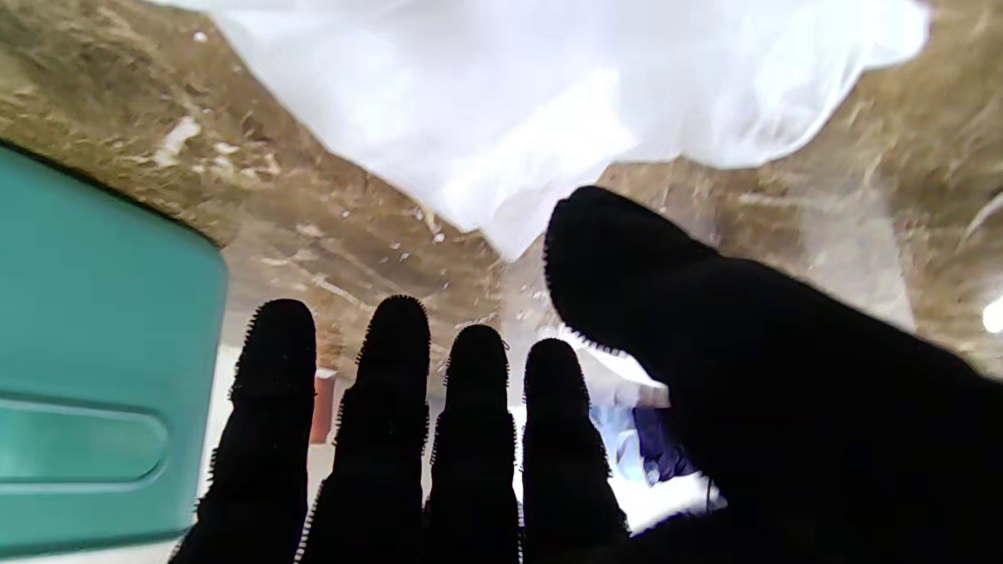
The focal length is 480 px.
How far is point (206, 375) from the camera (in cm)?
23.5
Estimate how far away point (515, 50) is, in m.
0.129
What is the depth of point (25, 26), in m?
0.129
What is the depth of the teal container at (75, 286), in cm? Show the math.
True span: about 14.6 cm
Edges: (74, 176), (74, 548)
Span in pixels = 548 - 176 = 372 px
Depth = focal length * true span / span in pixels = 480 * 14.6 / 372 = 18.8 cm
